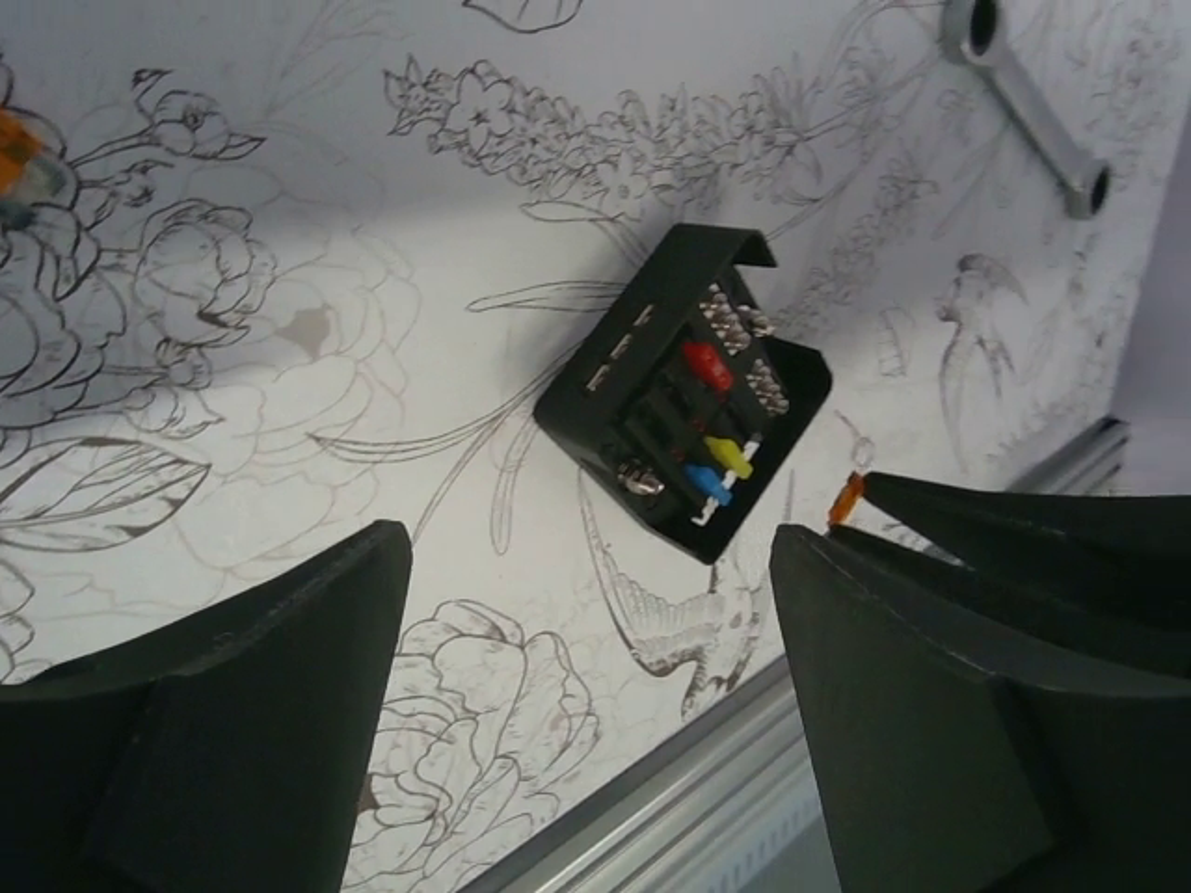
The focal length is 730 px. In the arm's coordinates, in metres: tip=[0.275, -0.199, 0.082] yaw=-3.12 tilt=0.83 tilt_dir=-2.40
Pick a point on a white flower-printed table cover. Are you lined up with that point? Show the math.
White flower-printed table cover: pixel (345, 222)
Going straight down, the gripper lands at: (399, 434)
Gap right in the picture ≈ -0.009 m
Gap up in the picture ≈ 0.058 m
Picture right, in the arm's axes = (cos(yaw), sin(yaw)) = (cos(-3.12), sin(-3.12)) = (-1.000, -0.022)
Picture up, in the arm's axes = (-sin(yaw), cos(yaw)) = (0.022, -1.000)
Move = gap right × picture right + gap up × picture up = -0.009 × (-1.000, -0.022) + 0.058 × (0.022, -1.000) = (0.010, -0.058) m
Target = tip + move = (0.275, -0.199) + (0.010, -0.058) = (0.285, -0.257) m
Length of the move = √(0.010² + (-0.058)²) = 0.059 m
Lined up (within 0.02 m)? 0.059 ≥ 0.02, so no
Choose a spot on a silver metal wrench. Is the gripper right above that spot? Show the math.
Silver metal wrench: pixel (970, 38)
Going straight down, the gripper lands at: (399, 434)
Gap right in the picture ≈ 0.269 m
Gap up in the picture ≈ 0.123 m
Picture right, in the arm's axes = (cos(yaw), sin(yaw)) = (cos(-3.12), sin(-3.12)) = (-1.000, -0.022)
Picture up, in the arm's axes = (-sin(yaw), cos(yaw)) = (0.022, -1.000)
Move = gap right × picture right + gap up × picture up = 0.269 × (-1.000, -0.022) + 0.123 × (0.022, -1.000) = (-0.266, -0.129) m
Target = tip + move = (0.275, -0.199) + (-0.266, -0.129) = (0.009, -0.328) m
Length of the move = √((-0.266)² + (-0.129)²) = 0.296 m
Lined up (within 0.02 m)? 0.296 ≥ 0.02, so no
